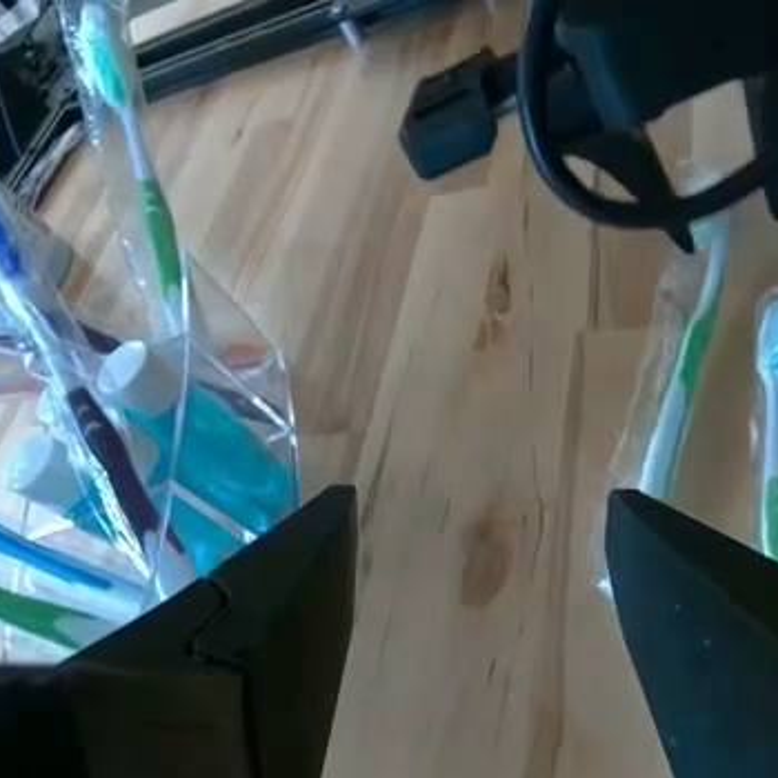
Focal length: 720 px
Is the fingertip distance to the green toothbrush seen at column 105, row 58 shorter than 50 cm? yes
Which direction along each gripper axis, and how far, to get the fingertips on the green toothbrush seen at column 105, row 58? left 11.0 cm, up 8.2 cm and forward 15.7 cm
